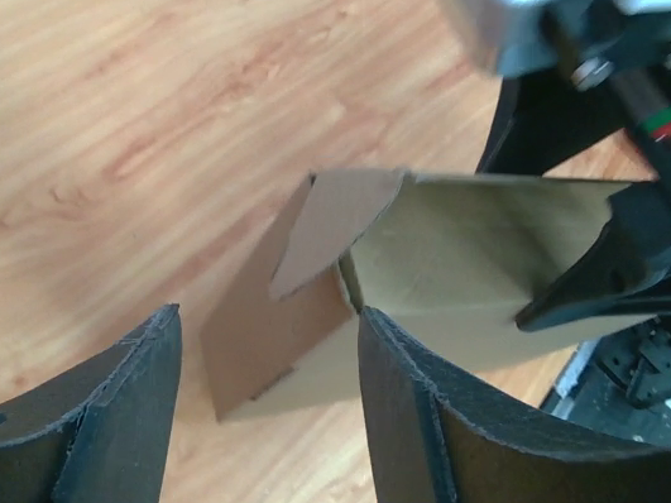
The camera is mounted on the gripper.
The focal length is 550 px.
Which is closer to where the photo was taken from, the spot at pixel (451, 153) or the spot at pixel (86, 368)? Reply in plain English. the spot at pixel (86, 368)
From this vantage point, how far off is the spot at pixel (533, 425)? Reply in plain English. About 0.078 m from the camera.
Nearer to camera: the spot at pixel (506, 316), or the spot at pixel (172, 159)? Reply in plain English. Looks like the spot at pixel (506, 316).
